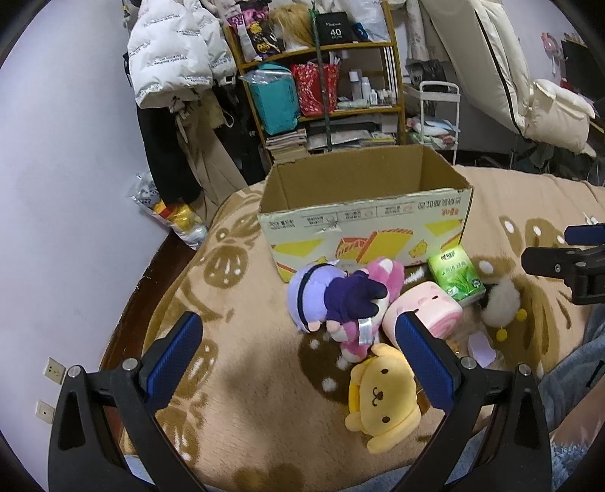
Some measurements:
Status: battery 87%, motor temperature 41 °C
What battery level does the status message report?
The battery level is 87%.
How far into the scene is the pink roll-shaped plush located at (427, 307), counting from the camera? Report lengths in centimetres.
19.4 centimetres
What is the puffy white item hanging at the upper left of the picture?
A white puffer jacket
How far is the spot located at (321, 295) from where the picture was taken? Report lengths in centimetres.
20.8 centimetres
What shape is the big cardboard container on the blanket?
It is a rectangular box.
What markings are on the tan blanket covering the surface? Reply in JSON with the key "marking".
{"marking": "brown floral-like shapes with small white spots"}
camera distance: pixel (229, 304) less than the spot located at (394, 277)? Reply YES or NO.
NO
